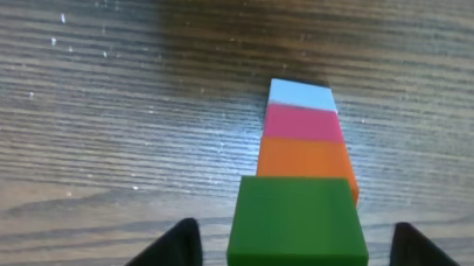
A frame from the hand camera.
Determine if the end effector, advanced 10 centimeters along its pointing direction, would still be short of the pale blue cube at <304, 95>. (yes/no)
No
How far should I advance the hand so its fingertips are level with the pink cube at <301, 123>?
Looks like 3.8 centimeters.
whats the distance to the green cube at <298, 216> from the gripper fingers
Around 2.6 centimeters, I'd say.
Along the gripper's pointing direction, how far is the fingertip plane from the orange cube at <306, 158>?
I'd say 1.6 centimeters.
